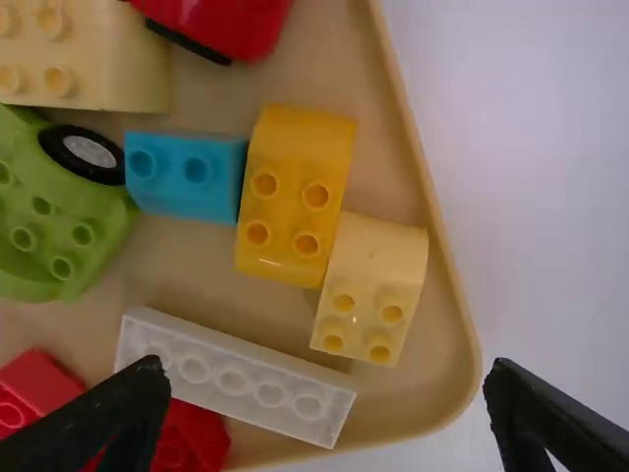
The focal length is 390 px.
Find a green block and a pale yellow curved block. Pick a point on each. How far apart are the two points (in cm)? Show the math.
Green block: at (64, 221), depth ≈ 13.0 cm
Pale yellow curved block: at (378, 260), depth ≈ 12.5 cm
Gap in the image plane ≈ 10.7 cm
Depth gap = 13.0 − 12.5 = 0.5 cm
Distance = √(gap in the image plane² + depth gap²) = √(10.7² + 0.5²) = 10.7 cm
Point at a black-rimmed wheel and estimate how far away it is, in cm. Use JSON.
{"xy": [85, 152], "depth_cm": 12.9}
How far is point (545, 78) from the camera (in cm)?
12.2
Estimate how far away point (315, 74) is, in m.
0.129
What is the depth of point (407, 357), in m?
0.157
